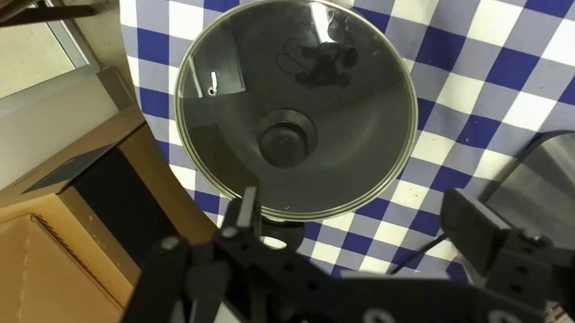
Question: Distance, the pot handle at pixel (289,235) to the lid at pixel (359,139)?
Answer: 156 mm

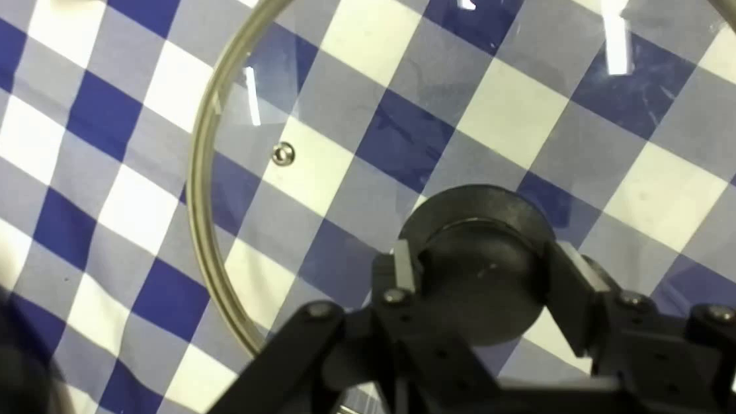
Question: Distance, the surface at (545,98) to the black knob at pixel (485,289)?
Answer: 131 mm

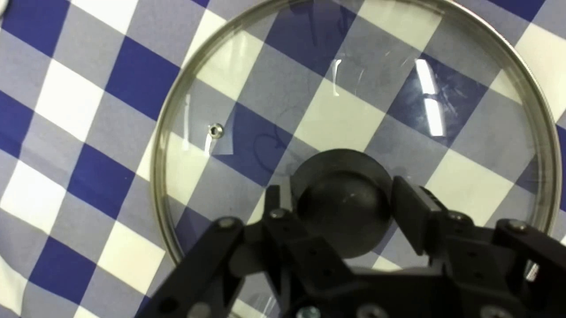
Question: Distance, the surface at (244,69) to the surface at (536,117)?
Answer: 171 mm

